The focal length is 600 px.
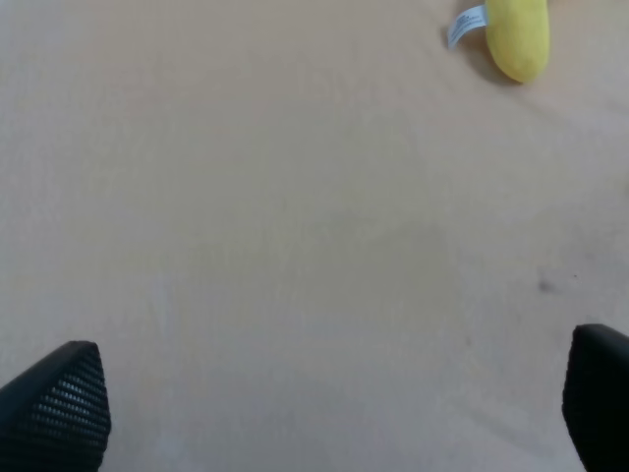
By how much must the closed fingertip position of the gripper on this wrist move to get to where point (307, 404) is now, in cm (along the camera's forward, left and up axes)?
(23.1, 1.0, -7.0)

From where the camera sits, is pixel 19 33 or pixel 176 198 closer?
pixel 176 198

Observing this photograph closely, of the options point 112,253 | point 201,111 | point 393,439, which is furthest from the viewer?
point 201,111

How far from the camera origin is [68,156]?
428mm

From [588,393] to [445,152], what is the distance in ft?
1.106

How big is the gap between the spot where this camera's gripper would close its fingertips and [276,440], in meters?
0.239

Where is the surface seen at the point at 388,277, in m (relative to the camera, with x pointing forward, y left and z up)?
(0.388, -0.046, -0.026)

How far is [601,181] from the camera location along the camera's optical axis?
42.4 cm

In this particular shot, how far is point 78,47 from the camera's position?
0.476 meters

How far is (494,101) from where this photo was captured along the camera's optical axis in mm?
456

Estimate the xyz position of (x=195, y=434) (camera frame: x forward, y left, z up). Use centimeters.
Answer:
(34.2, 6.9, -11.2)

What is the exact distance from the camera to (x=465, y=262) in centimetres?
39.4

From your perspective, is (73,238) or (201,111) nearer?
(73,238)

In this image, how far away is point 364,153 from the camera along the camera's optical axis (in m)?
0.433

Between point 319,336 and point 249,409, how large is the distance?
60 mm

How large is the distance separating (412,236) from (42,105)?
0.288 meters

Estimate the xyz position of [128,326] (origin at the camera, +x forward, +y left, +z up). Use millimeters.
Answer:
(371, 116, -55)

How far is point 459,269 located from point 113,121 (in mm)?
269

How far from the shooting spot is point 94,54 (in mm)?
473

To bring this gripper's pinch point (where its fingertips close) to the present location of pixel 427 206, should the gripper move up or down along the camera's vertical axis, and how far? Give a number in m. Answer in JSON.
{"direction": "up", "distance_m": 0.049}

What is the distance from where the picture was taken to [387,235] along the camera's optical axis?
402 millimetres

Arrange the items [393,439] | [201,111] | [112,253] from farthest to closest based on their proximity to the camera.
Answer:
1. [201,111]
2. [112,253]
3. [393,439]

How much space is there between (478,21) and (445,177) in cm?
13.5

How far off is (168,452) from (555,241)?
27.6 centimetres

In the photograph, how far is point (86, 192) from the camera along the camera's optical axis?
1.360 ft

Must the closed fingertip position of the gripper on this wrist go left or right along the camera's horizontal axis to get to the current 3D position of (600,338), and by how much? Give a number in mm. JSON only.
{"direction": "right", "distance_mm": 47}
